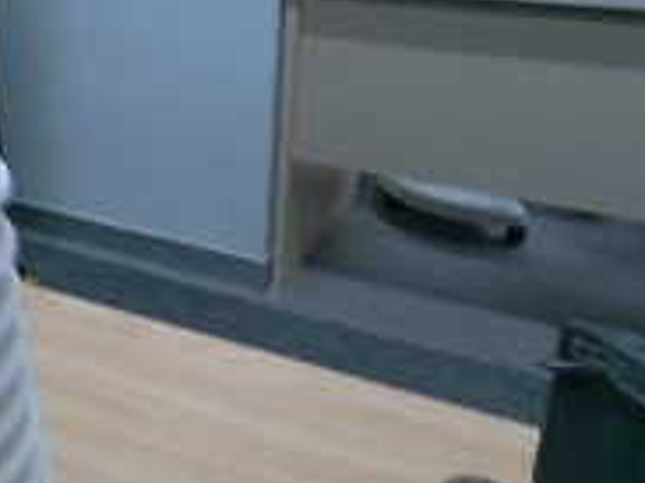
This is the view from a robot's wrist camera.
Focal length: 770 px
Q: Which has the larger distance to the camera, the spot at (121,435) or the spot at (297,206)?
A: spot at (297,206)
Q: Quick one: depth of the spot at (579,213)? Use cm. Just the number.
A: 222
Q: Okay, how far behind the spot at (347,460) does the spot at (562,156) sit? Use cm. Just the number.
A: 102
Q: Please compare the spot at (343,192) and the spot at (519,431) and say which is nearer to the camera.
A: spot at (519,431)
Q: Straight-line distance, the spot at (121,435) to the spot at (519,431)? Use cm. Just the number.
A: 25
